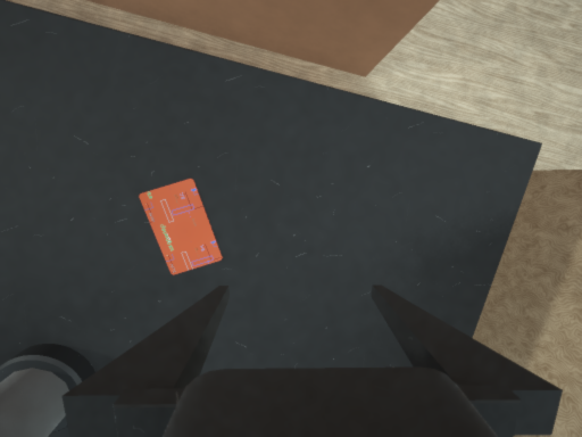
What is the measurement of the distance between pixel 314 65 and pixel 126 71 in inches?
35.71

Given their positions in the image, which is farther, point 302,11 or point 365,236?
point 302,11

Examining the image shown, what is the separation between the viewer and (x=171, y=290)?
0.867 ft

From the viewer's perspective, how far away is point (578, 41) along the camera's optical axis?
3.393ft

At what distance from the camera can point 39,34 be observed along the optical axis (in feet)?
0.712

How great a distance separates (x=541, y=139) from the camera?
1.094 m

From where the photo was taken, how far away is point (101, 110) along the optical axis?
0.231m

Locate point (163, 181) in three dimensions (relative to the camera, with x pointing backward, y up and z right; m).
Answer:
(-0.245, 0.035, -0.122)

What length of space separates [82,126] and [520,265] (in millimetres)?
625

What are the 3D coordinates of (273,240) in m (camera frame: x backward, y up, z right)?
(-0.263, -0.023, -0.018)

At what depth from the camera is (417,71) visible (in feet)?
3.308

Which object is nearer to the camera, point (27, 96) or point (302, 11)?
point (27, 96)

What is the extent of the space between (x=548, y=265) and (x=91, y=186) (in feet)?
1.978

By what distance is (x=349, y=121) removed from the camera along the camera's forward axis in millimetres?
248

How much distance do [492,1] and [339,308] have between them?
4.502ft

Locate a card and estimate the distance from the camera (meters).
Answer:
(181, 225), 0.253 meters

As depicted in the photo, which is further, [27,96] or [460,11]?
[460,11]

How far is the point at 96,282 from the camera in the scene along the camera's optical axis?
10.12 inches
